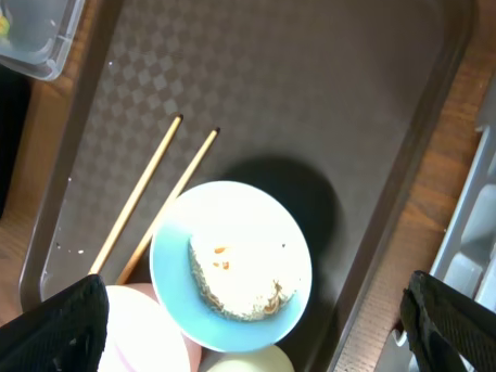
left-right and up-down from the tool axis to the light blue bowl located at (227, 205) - Left 2 centimetres / down 6 centimetres.
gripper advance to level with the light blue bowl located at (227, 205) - 17 centimetres.
